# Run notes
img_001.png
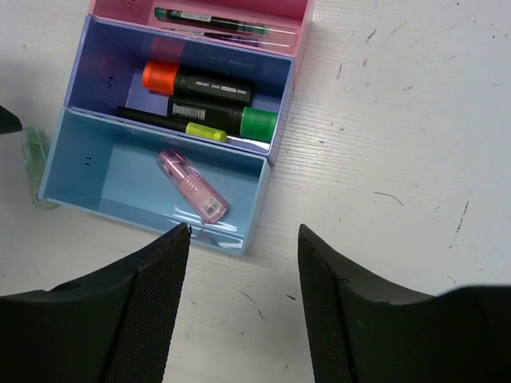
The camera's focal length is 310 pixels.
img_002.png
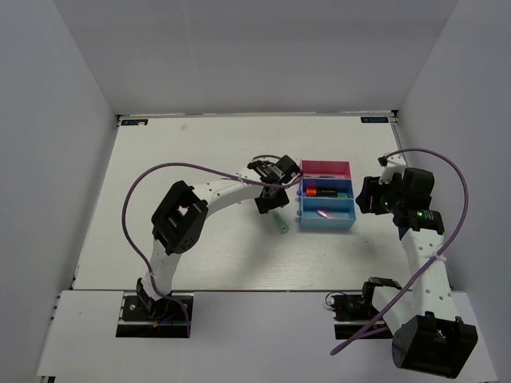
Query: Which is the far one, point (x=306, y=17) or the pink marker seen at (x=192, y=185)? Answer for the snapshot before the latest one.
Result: The pink marker seen at (x=192, y=185).
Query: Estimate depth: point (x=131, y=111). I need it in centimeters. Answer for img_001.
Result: Around 29.1 cm.
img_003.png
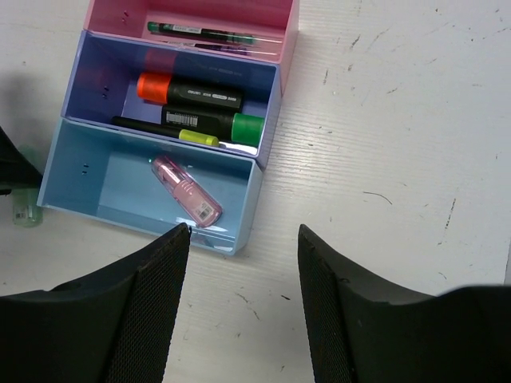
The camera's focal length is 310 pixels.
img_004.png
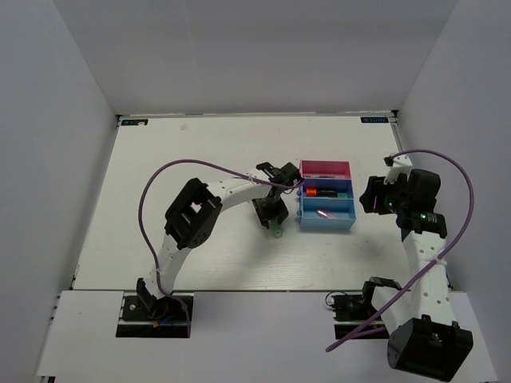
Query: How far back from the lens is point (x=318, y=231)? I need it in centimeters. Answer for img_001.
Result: Around 29.0 cm.
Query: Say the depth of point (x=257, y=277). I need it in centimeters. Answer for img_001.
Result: Around 29.6 cm.
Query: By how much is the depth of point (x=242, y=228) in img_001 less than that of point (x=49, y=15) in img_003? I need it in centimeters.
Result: 4.7 cm.
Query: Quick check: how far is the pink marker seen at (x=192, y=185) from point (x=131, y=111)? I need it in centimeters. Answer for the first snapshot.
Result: Around 9.0 cm.
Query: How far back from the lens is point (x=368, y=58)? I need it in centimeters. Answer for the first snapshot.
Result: Around 28.9 cm.
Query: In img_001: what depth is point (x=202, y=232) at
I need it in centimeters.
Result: Around 29.4 cm.
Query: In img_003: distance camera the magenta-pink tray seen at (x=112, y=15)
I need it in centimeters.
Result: Around 27.6 cm.
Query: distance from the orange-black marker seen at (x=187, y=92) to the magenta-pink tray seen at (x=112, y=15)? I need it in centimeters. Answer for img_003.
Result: Around 9.1 cm.
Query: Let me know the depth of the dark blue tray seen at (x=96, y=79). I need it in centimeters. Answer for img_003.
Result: Around 27.5 cm.
